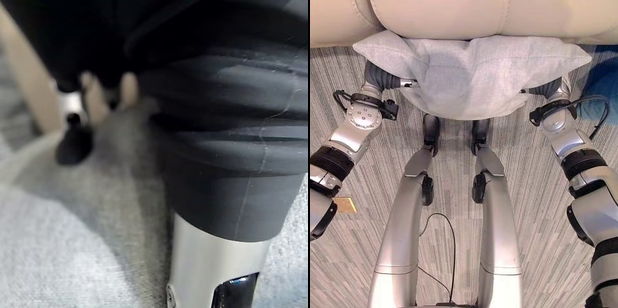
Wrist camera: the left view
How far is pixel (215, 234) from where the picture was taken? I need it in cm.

Approximately 8.2 centimeters

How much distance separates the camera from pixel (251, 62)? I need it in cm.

Approximately 6.5 centimeters

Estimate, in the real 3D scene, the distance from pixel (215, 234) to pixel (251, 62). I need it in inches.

Approximately 2.5 inches

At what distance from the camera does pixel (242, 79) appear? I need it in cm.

Approximately 6.4 centimeters

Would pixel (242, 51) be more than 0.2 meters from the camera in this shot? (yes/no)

No

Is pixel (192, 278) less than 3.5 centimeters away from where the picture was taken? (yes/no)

No

